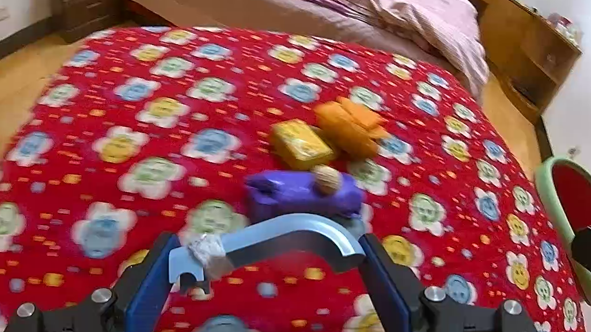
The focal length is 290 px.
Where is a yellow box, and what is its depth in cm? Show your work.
Location: (303, 143)
Endpoints: (282, 161), (316, 130)
Size in pixels = √((316 − 282)² + (161 − 130)²) = 46 px
Real size ≈ 3.5 cm
Distance = focal length × real size ÷ size in pixels = 290 × 3.5 ÷ 46 = 22.1 cm
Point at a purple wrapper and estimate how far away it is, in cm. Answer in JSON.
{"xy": [303, 197], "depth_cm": 16.8}
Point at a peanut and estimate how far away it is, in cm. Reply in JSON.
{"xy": [328, 179], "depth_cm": 16.9}
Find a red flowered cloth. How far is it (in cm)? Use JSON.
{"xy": [133, 141], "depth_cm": 20.6}
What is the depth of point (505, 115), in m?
1.637
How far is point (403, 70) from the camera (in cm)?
36.9
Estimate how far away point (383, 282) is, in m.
0.083
